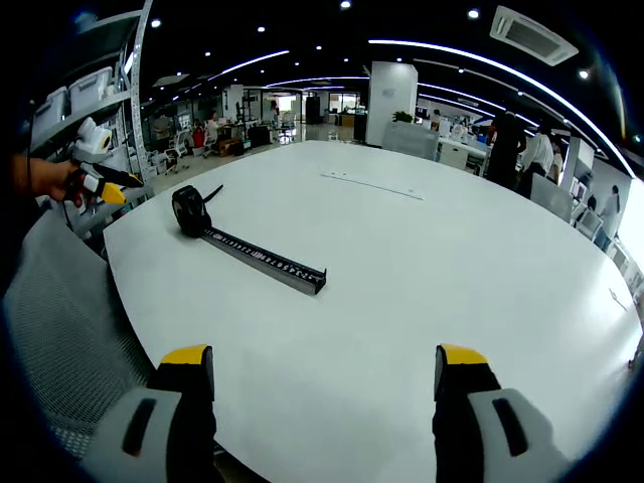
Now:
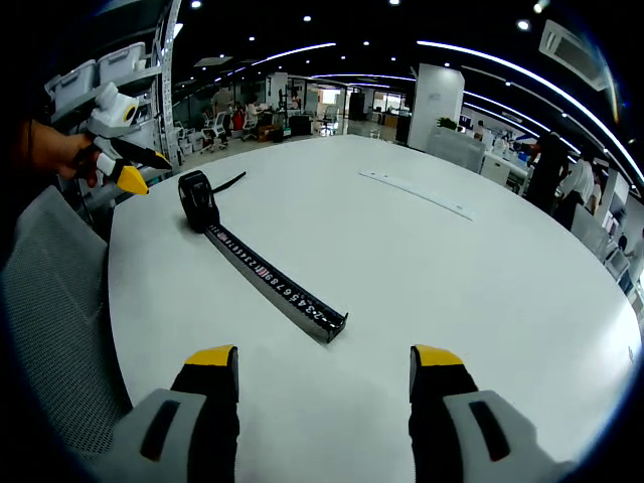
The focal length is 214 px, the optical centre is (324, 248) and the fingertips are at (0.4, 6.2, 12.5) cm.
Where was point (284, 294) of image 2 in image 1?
[278, 267]
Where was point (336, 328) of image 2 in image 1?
[320, 281]
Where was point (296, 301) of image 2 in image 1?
[287, 270]
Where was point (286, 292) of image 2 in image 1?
[278, 265]
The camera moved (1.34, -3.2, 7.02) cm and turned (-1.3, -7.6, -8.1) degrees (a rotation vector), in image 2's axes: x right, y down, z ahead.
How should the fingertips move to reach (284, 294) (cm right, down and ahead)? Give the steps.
Same point in image 1: (278, 267)
Lens distortion: small
Without the rotation = (278, 267) rotated by (1.3, 7.6, 8.1) degrees = (305, 257)
Parallax in y = 257 − 294 = -37 px
Pixels from centre = 257 − 248 = 9 px
Depth = (focal length × move down − pixels from centre × move ahead) / parallax = (214 × (-3.2) − 9 × 7.02) / (-37) = (-684.8 − 63.18) / (-37) = -747.98 / (-37) = 20.2 cm
Right of the camera ≈ -3.9 cm
Down from the camera ≈ 4.5 cm
From the fingertips = (right, down, depth) − fingertips = (-3.9, 4.5, 20.2) − (0.4, 6.2, 12.5) = (-4.3, -1.7, 7.7) cm
Between the fingers? no
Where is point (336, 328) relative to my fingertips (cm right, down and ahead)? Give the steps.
Same point in image 1: (320, 281)
Lens distortion: small
Without the rotation = (320, 281) rotated by (1.3, 7.6, 8.1) degrees = (344, 277)
Parallax in y = 277 − 328 = -51 px
Pixels from centre = 277 − 248 = 29 px
Depth = (focal length × move down − pixels from centre × move ahead) / parallax = (214 × (-3.2) − 29 × 7.02) / (-51) = (-684.8 − 203.58) / (-51) = -888.38 / (-51) = 17.4 cm
Right of the camera ≈ 1.0 cm
Down from the camera ≈ 6.9 cm
From the fingertips = (right, down, depth) − fingertips = (1.0, 6.9, 17.4) − (0.4, 6.2, 12.5) = (0.6, 0.7, 4.9) cm
Between the fingers? no
